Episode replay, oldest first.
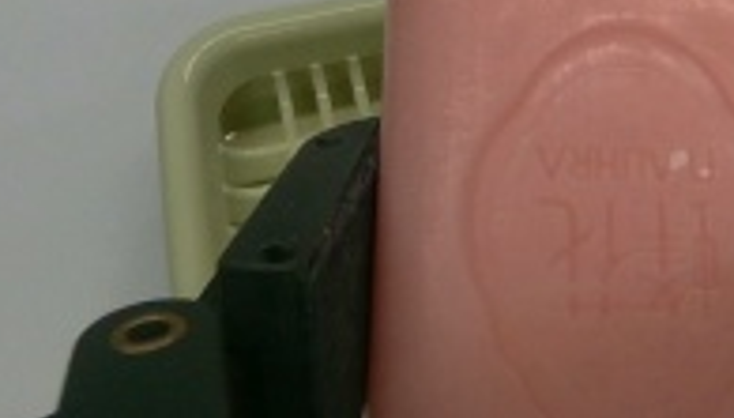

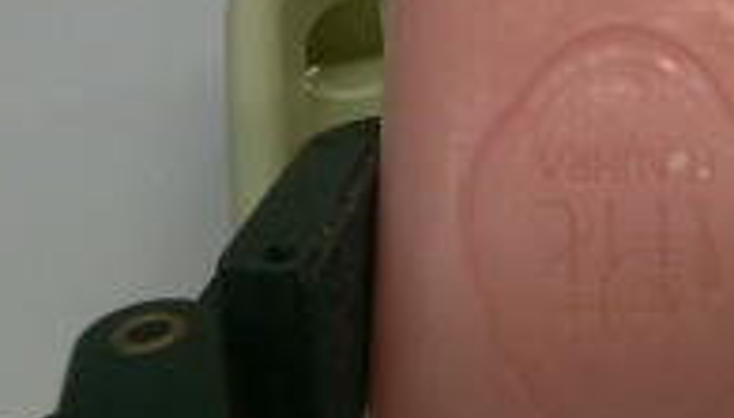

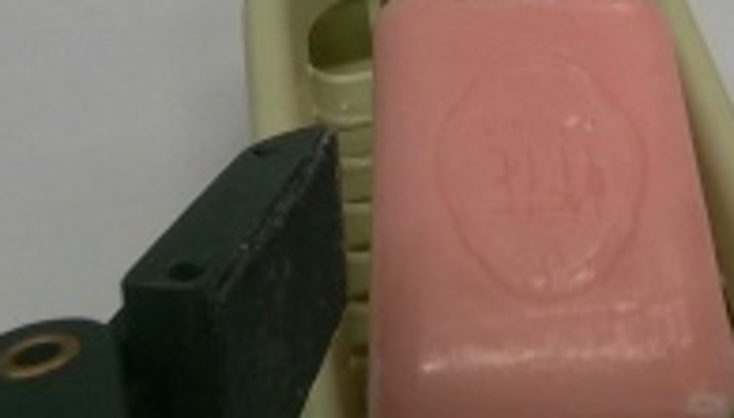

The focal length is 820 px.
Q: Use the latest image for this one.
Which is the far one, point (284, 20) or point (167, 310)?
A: point (284, 20)
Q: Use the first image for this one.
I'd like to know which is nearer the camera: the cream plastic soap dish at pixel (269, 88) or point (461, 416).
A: point (461, 416)
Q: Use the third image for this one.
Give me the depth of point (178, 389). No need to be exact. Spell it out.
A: seven centimetres
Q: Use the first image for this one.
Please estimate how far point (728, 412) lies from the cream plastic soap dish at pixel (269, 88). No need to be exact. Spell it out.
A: fifteen centimetres
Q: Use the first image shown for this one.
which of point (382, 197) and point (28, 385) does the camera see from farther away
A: point (28, 385)
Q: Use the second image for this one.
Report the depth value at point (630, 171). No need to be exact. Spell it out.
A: seven centimetres
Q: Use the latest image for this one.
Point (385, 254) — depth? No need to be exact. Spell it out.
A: twelve centimetres
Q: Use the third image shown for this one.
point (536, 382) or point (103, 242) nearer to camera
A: point (536, 382)
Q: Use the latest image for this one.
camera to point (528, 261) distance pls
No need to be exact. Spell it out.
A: twelve centimetres
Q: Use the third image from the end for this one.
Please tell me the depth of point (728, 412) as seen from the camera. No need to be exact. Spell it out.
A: seven centimetres
